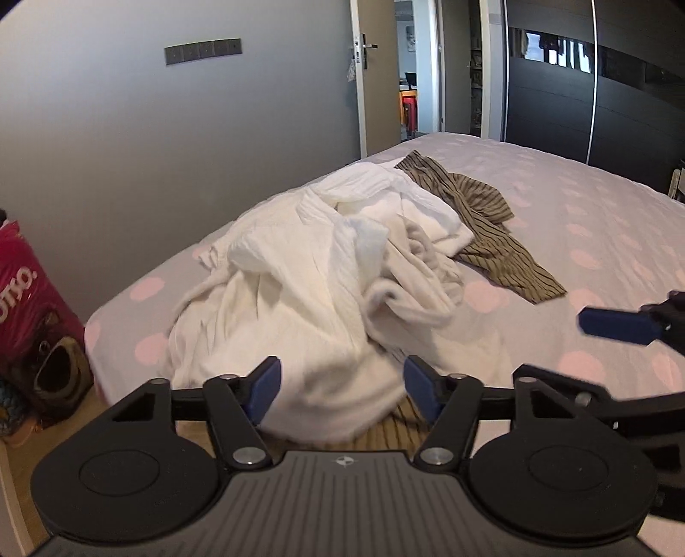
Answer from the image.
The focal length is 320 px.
Q1. Between the point at column 413, row 546 and the point at column 380, row 34, which is at greater depth? Format: JSON
A1. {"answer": "point at column 380, row 34"}

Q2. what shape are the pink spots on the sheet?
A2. they're round, like polka dots.

Q3. Say the depth of the point at column 251, row 149. (in m) Format: JSON
A3. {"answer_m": 1.54}

Q4. Are the camera and the point at column 440, row 87 less than 7.9 m apart? Format: JSON
A4. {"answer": true}

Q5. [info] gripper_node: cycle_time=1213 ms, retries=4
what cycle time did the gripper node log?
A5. 1213 ms

Q6. Which one is closer to the lens, the bed seen at column 577, row 205 or the spot seen at column 492, row 223, in this image? Format: JSON
A6. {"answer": "spot seen at column 492, row 223"}

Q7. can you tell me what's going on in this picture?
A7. a robot gripper is in front of a bed with a pile of rumpled white and striped cloth on it, in a room with grey walls and an open door.

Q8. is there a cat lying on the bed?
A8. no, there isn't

